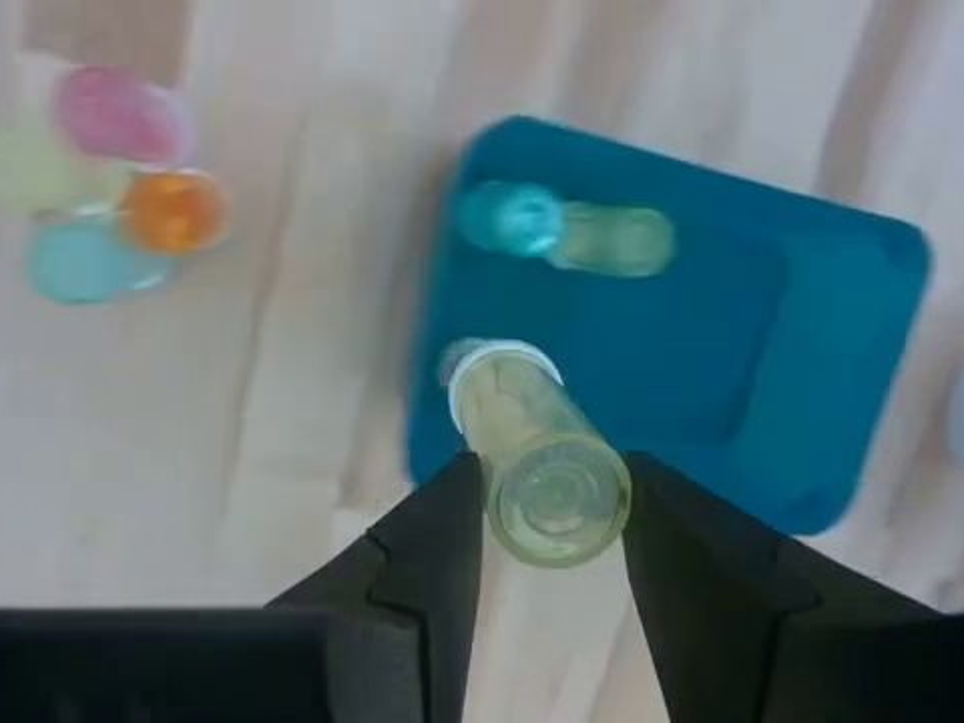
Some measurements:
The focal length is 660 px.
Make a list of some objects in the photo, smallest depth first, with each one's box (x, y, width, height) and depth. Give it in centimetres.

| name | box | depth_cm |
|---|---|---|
| teal bottle cap | [28, 217, 149, 88] | 17.4 |
| blue tray | [408, 118, 522, 416] | 31.5 |

